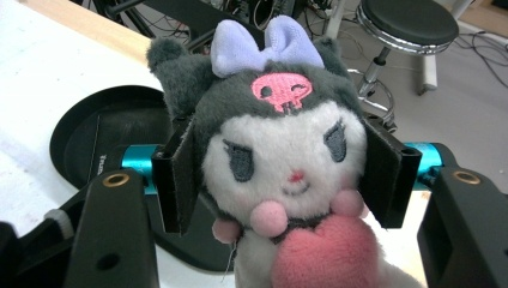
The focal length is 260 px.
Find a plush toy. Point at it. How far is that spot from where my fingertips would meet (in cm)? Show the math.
Where the fingertips would meet: at (274, 158), depth ≈ 11.2 cm
Plush toy: at (268, 99), depth ≈ 9.0 cm
Ahead = object depth - fingertip depth = 9.0 - 11.2 = -2.2 cm
Right of the fingertips ≈ -0.4 cm
Down from the fingertips ≈ -2.2 cm
Total distance = √(ahead² + right² + down²) = √((-2.2)² + (-0.4)² + (-2.2)²) = 3.1 cm
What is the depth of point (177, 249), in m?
0.269
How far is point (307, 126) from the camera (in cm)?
8.5
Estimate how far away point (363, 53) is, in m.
1.563
